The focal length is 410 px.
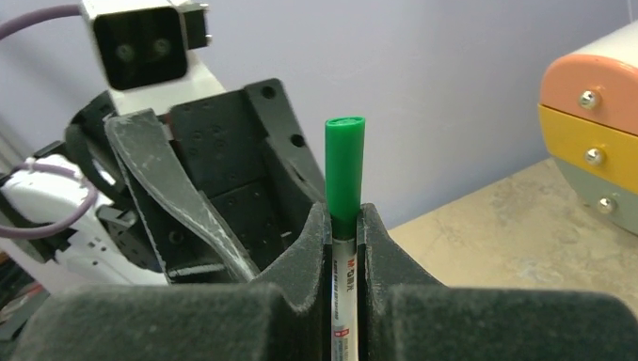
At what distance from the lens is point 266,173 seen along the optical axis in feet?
0.72

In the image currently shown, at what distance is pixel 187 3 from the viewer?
21.0 cm

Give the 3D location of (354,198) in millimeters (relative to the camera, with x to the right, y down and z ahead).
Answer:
(11, 5, 121)

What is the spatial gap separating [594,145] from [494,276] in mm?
219

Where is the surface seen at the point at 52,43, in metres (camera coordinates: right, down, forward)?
(-0.404, -0.208, 0.636)

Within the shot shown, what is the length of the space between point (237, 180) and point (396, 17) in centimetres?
52.2

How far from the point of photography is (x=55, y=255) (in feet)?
1.62

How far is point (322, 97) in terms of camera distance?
0.69m

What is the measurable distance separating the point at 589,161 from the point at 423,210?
0.36 m

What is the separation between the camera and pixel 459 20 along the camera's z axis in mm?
640

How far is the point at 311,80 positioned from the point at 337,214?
0.58 metres

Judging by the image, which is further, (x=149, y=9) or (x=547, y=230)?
(x=547, y=230)

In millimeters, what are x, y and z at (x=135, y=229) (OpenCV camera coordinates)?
(-139, 37, 319)

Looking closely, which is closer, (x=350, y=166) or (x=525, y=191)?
(x=350, y=166)

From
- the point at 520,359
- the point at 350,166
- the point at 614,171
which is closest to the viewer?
the point at 520,359

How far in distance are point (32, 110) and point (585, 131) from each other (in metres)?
0.81

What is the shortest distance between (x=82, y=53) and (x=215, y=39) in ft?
0.67

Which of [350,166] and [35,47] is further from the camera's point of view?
[35,47]

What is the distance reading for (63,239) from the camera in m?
0.49

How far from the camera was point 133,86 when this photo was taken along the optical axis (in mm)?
215

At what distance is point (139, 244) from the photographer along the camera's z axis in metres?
0.32

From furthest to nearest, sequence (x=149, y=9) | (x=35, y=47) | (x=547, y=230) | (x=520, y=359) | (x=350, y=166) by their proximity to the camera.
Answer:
1. (x=35, y=47)
2. (x=547, y=230)
3. (x=149, y=9)
4. (x=350, y=166)
5. (x=520, y=359)

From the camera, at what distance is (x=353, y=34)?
25.36 inches
